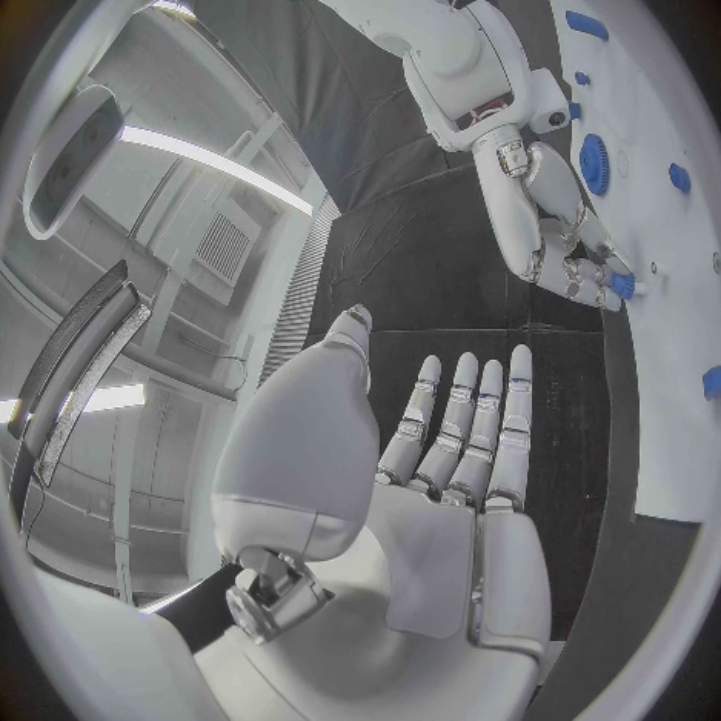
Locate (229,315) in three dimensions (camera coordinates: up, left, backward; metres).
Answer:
(0.381, 1.383, -1.938)

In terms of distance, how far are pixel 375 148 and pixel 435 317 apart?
908mm

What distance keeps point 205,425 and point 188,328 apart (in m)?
0.768

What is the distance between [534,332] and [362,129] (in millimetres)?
1163

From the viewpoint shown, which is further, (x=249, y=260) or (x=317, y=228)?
(x=249, y=260)

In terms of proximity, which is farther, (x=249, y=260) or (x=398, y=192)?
(x=249, y=260)

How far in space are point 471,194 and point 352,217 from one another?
2.476ft

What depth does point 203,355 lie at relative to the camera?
175.5 cm

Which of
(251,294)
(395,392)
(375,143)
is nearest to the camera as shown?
(395,392)

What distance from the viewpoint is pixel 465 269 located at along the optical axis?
71.0 centimetres

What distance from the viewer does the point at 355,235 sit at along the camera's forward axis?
117.1 centimetres

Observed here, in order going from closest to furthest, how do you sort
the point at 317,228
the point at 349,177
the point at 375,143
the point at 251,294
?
the point at 375,143, the point at 349,177, the point at 317,228, the point at 251,294

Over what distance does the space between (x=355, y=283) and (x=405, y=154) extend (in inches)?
26.68

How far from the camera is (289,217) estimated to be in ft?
6.439

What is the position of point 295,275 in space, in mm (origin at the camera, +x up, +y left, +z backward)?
(512, 488, -1481)

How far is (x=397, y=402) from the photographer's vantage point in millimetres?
731

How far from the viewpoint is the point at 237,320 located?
1933 mm

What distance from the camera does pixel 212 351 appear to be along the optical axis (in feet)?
6.009

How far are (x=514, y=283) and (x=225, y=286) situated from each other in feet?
7.495

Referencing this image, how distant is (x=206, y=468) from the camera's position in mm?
1406

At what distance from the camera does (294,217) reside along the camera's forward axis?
75.87 inches

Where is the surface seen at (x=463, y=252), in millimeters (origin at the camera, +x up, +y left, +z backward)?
(347, -410, -731)

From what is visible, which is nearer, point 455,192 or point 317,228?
point 455,192
